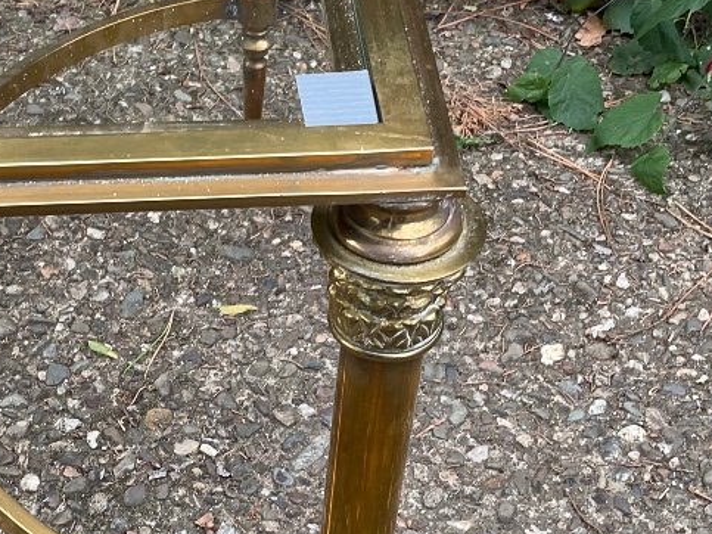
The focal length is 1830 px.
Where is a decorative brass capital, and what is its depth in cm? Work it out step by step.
Position in the image: (395, 270)
Edge pixels: (338, 340), (457, 196)
Size in pixels = √((457 - 338)² + (340 - 196)²) = 187 px
True size ≈ 10.7 cm
Depth = focal length × true size / size in pixels = 1830 × 10.7 / 187 = 104.7 cm
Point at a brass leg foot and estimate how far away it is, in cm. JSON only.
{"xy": [370, 432], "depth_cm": 114.9}
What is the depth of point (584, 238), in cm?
201.7
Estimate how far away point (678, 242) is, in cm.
200.4
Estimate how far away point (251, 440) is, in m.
1.794
